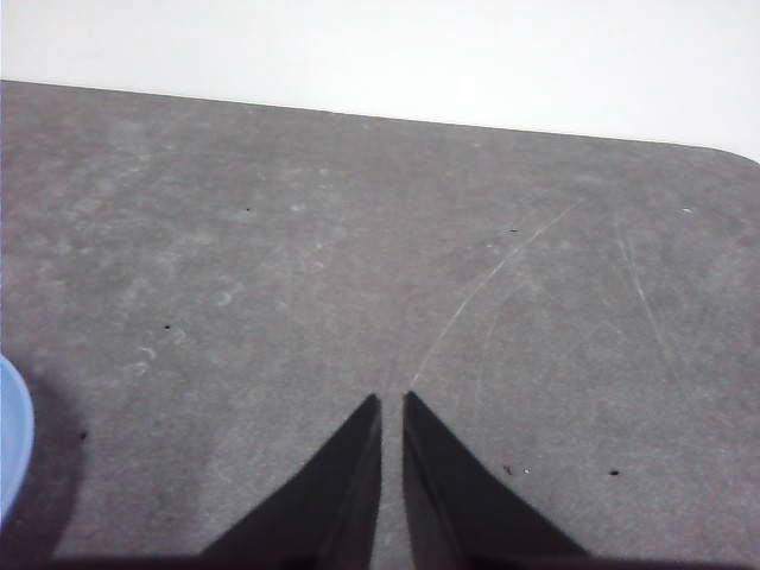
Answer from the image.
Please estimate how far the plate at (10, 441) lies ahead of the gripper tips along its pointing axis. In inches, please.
It's 3.2 inches.
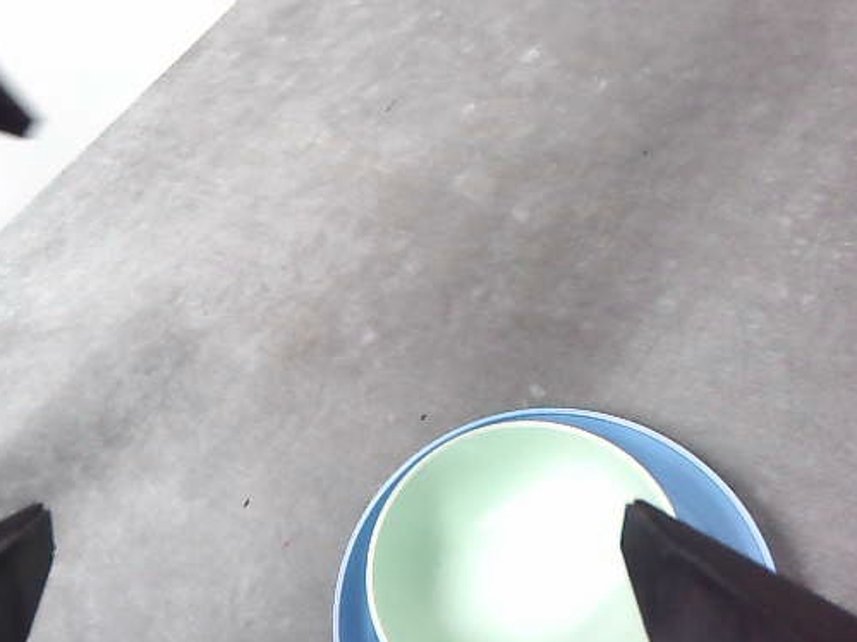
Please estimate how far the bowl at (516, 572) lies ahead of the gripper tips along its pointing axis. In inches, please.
It's 8.4 inches.
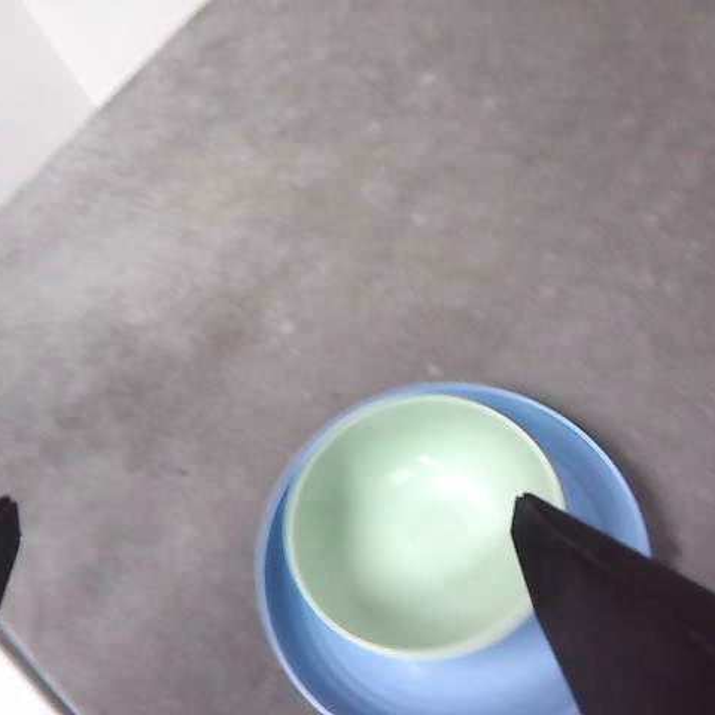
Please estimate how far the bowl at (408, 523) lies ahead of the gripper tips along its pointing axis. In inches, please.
It's 8.9 inches.
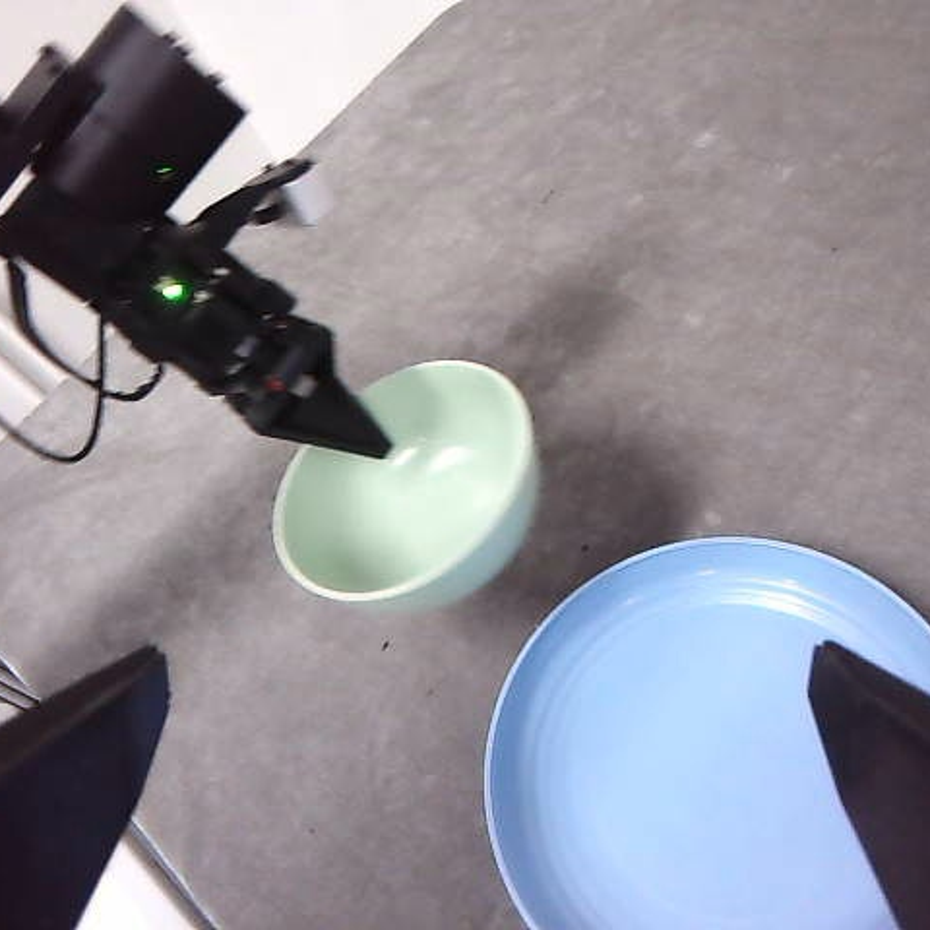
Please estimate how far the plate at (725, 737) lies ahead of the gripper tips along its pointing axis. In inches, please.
It's 8.0 inches.
